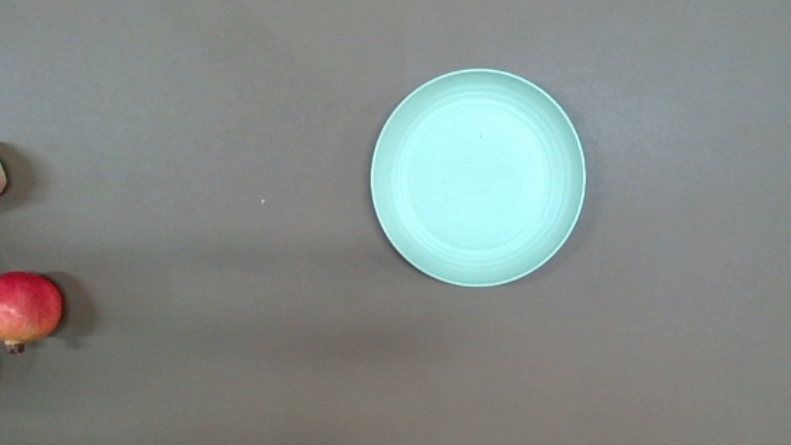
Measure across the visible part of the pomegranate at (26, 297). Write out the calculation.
True size ≈ 7.5 cm
Edges: (26, 272), (26, 342)
Size in pixels = 342 − 272 = 70 px
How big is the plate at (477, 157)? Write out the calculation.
True size ≈ 22.6 cm
Edges: (478, 69), (478, 285)
Size in pixels = 285 − 69 = 216 px
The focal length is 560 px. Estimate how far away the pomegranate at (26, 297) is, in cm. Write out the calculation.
Depth = focal length × true size / size in pixels = 560 × 7.5 / 70 = 60.0 cm
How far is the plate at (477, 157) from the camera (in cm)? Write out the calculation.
Depth = focal length × true size / size in pixels = 560 × 22.6 / 216 = 58.6 cm
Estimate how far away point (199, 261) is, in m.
0.634
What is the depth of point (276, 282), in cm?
63.5
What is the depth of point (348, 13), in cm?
58.1
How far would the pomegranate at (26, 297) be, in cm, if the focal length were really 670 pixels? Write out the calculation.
Depth = focal length × true size / size in pixels = 670 × 7.5 / 70 = 71.8 cm
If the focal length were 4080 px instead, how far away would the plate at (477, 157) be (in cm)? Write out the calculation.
Depth = focal length × true size / size in pixels = 4080 × 22.6 / 216 = 426.9 cm
